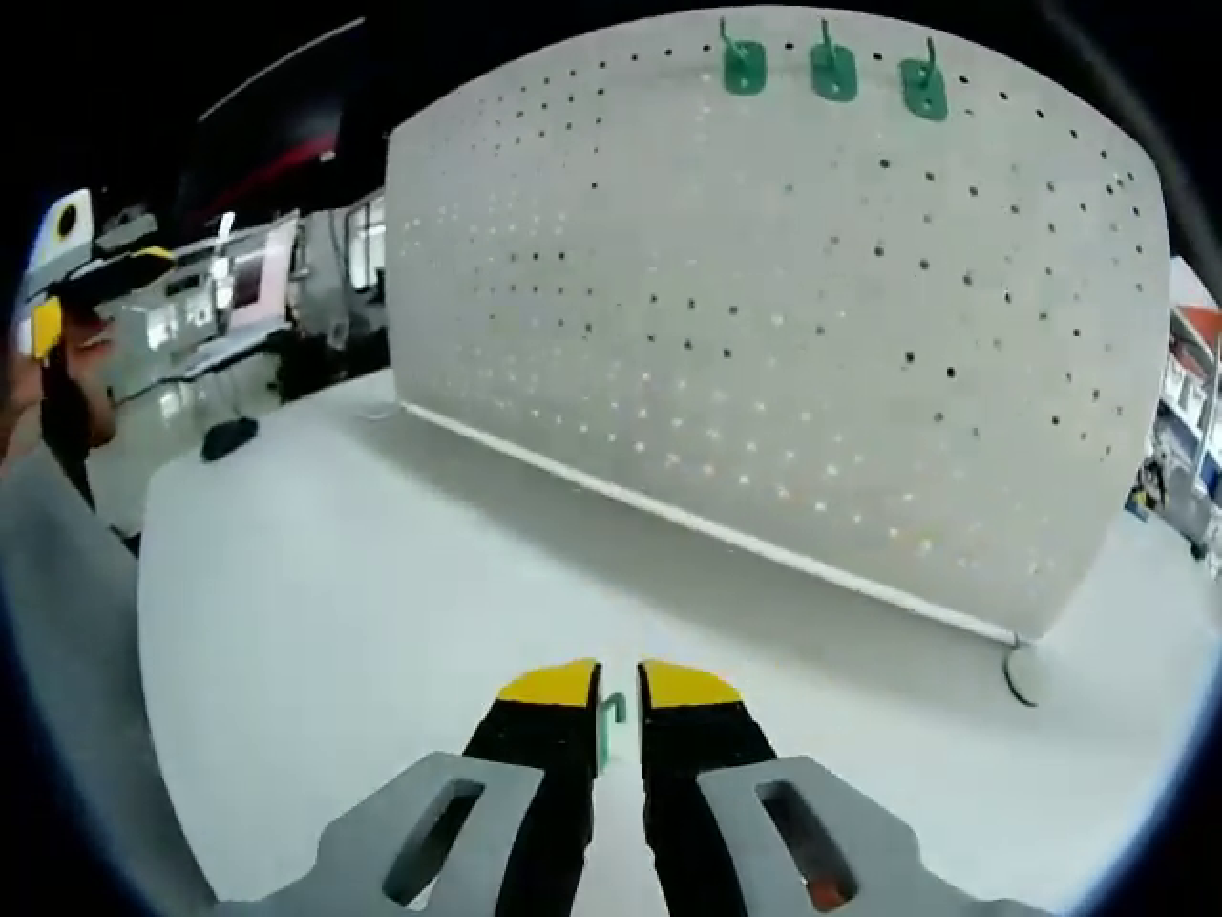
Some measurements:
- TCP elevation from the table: 6 centimetres
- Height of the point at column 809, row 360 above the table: 13 centimetres
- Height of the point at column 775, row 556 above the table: 0 centimetres
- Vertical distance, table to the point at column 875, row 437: 10 centimetres
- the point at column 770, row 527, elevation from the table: 2 centimetres
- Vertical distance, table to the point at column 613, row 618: 0 centimetres
